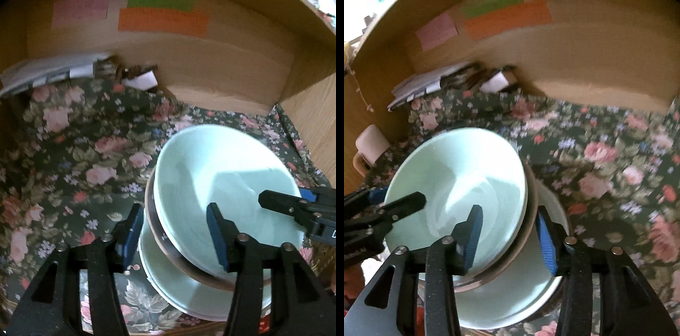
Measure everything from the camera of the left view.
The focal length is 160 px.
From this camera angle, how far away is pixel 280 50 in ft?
0.926

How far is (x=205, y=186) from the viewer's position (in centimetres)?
15.3

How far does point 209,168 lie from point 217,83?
337 mm

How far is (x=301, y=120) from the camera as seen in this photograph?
332 mm

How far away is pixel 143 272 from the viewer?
13.7 centimetres

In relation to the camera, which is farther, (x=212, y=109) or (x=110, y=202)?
(x=212, y=109)

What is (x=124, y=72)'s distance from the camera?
0.312 m

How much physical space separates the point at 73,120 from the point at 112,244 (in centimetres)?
25.9

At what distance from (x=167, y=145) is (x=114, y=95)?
0.199 metres

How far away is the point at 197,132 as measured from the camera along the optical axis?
14.6cm

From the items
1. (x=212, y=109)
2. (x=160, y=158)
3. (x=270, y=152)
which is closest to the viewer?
(x=160, y=158)

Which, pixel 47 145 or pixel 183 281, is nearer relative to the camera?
pixel 183 281

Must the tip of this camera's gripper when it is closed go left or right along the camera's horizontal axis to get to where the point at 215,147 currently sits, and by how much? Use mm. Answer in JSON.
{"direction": "right", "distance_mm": 43}

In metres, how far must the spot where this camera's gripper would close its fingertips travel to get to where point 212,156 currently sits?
0.066

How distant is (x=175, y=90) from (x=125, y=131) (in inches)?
7.45

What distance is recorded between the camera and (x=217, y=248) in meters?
0.080

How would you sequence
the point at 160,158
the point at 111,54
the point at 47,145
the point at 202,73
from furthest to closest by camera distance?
the point at 202,73
the point at 111,54
the point at 47,145
the point at 160,158

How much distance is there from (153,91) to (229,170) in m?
0.271

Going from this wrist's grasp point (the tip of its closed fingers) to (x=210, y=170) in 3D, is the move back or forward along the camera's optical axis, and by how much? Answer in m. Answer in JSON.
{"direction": "forward", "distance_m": 0.028}

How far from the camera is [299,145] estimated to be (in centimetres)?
32.6

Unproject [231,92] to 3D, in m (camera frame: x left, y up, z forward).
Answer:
(-0.186, 0.224, 0.404)

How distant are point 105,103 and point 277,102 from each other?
0.534m

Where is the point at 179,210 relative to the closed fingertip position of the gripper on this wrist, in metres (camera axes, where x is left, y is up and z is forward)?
(-0.003, 0.000, -0.009)

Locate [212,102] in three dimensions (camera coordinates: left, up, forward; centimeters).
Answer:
(-12.8, 19.1, 42.2)

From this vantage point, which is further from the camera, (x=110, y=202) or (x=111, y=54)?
(x=111, y=54)

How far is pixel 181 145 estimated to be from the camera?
13.6 centimetres

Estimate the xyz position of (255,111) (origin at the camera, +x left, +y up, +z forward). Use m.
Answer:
(-0.292, 0.192, 0.454)
